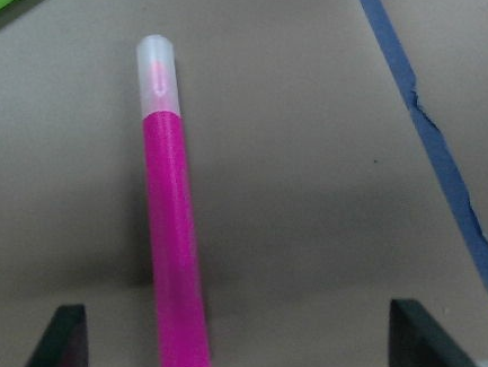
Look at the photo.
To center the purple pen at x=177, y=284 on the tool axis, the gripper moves 0.7 inches left and 0.1 inches up.
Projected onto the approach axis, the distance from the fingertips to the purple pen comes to 0.6 inches.
